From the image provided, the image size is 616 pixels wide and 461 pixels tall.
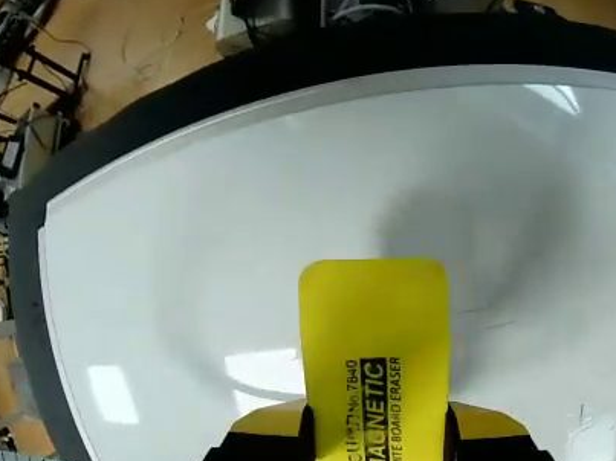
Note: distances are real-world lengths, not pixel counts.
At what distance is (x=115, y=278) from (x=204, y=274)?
3.50 inches

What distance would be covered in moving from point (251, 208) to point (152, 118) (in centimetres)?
12.6

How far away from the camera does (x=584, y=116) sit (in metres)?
0.15

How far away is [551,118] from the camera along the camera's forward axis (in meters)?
0.16

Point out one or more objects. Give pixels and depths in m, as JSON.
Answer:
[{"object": "eraser", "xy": [373, 335], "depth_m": 0.089}]

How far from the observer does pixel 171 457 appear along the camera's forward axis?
0.20 m

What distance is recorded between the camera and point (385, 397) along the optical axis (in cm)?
8.4

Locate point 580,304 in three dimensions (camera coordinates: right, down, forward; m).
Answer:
(0.164, 0.042, 0.141)

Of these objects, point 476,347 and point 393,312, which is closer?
point 393,312

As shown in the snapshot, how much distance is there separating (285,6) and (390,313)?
35.17 inches

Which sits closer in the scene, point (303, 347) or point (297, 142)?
point (303, 347)

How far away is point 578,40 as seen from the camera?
156 millimetres

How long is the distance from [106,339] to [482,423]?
26.8 centimetres

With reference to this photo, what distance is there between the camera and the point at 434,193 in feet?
0.56

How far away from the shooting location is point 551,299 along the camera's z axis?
147 mm

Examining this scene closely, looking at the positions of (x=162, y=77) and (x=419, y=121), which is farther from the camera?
(x=162, y=77)

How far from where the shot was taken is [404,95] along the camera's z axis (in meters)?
0.18

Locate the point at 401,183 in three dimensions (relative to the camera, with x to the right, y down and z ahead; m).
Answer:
(0.052, -0.027, 0.175)
